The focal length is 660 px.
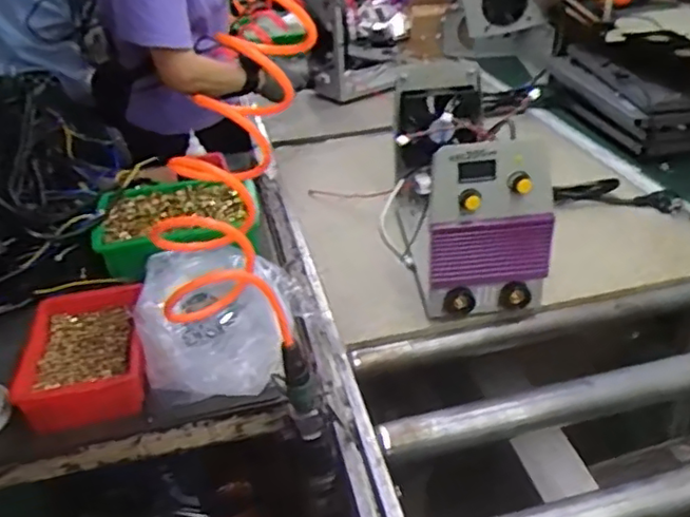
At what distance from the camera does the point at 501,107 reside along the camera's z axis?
4.803 feet

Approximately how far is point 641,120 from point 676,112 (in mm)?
62

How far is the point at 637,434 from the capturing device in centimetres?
119.2

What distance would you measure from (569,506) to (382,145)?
0.858 metres

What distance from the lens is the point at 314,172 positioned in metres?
1.294

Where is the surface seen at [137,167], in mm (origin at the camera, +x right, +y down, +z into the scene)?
(-363, -160, 1151)

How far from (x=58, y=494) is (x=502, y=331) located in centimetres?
70.3

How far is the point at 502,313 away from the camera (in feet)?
2.915

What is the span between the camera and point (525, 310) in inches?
35.08

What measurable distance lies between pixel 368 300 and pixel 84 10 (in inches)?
38.20

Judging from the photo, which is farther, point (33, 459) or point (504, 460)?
point (504, 460)

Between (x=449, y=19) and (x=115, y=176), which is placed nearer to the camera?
(x=115, y=176)

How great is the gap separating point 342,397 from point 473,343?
0.223 meters

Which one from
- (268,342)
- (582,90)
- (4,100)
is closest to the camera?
(268,342)

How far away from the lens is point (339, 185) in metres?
1.235

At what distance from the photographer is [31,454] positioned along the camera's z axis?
70.2 cm

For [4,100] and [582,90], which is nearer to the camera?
[4,100]

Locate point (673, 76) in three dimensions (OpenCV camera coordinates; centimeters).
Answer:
(71.9, -39.8, 143.4)

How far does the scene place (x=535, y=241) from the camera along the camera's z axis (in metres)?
0.809

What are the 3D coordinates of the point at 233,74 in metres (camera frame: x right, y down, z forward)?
(-0.226, -0.373, 1.332)

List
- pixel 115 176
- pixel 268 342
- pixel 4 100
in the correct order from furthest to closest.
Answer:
pixel 115 176
pixel 4 100
pixel 268 342

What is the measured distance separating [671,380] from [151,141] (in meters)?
1.143

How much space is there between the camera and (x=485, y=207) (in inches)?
30.89
